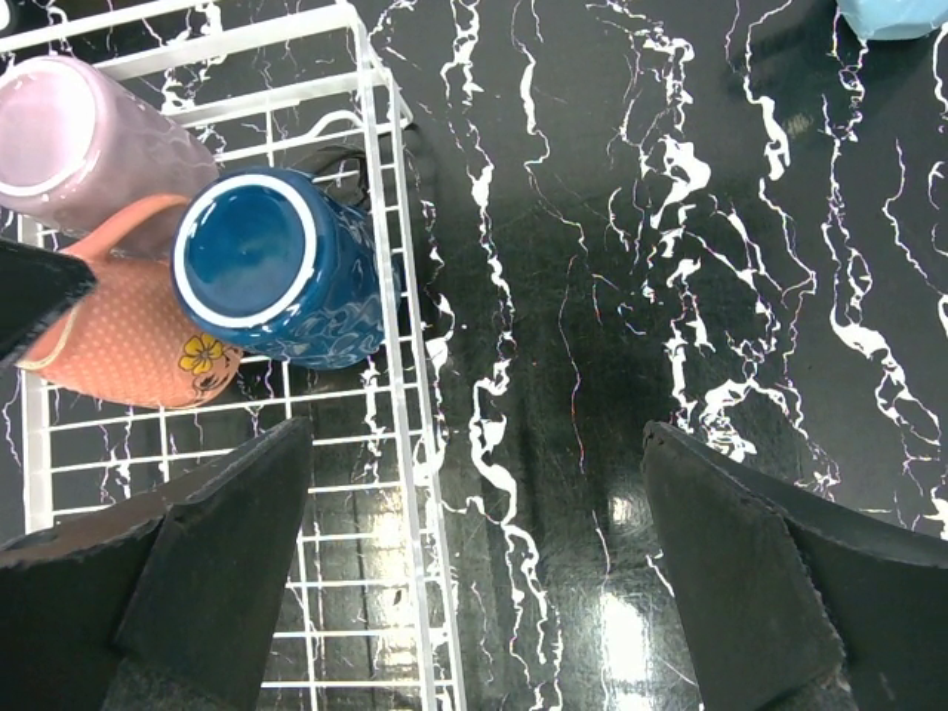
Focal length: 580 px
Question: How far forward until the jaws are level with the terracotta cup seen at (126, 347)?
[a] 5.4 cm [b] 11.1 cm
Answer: b

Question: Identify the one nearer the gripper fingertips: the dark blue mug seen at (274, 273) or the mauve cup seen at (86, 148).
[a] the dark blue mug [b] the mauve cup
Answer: a

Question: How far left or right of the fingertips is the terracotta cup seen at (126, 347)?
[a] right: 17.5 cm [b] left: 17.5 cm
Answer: b

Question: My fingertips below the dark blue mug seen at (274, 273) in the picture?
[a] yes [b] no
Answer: a

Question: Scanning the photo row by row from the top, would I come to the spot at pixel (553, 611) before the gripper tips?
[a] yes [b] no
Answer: b

